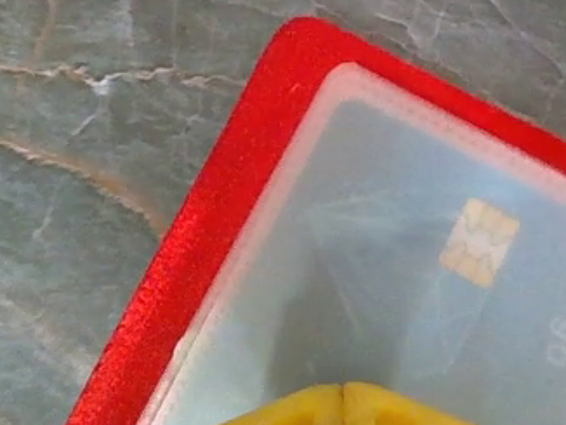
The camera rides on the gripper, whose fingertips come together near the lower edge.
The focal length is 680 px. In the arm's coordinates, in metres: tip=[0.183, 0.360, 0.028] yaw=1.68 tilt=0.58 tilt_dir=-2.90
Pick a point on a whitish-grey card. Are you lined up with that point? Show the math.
Whitish-grey card: at (480, 294)
Where the gripper would land: (356, 400)
Gap right in the picture ≈ 0.018 m
Gap up in the picture ≈ 0.016 m
Picture right, in the arm's axes = (cos(yaw), sin(yaw)) = (cos(1.68), sin(1.68)) = (-0.109, 0.994)
Picture up, in the arm's axes = (-sin(yaw), cos(yaw)) = (-0.994, -0.109)
Move = gap right · picture right + gap up · picture up = 0.018 · (-0.109, 0.994) + 0.016 · (-0.994, -0.109) = (-0.018, 0.016) m
Target = tip + move = (0.183, 0.360) + (-0.018, 0.016) = (0.165, 0.376) m
Distance to move = √((-0.018)² + 0.016²) = 0.024 m
Lined up (within 0.02 m)? 0.024 ≥ 0.02, so no
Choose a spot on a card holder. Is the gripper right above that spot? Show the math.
Card holder: at (221, 205)
Where the gripper would land: (356, 400)
Gap right in the picture ≈ -0.020 m
Gap up in the picture ≈ 0.029 m
Picture right, in the arm's axes = (cos(yaw), sin(yaw)) = (cos(1.68), sin(1.68)) = (-0.109, 0.994)
Picture up, in the arm's axes = (-sin(yaw), cos(yaw)) = (-0.994, -0.109)
Move = gap right · picture right + gap up · picture up = -0.020 · (-0.109, 0.994) + 0.029 · (-0.994, -0.109) = (-0.027, -0.023) m
Target = tip + move = (0.183, 0.360) + (-0.027, -0.023) = (0.156, 0.337) m
Distance to move = √((-0.027)² + (-0.023)²) = 0.035 m
Lined up (within 0.02 m)? 0.035 ≥ 0.02, so no
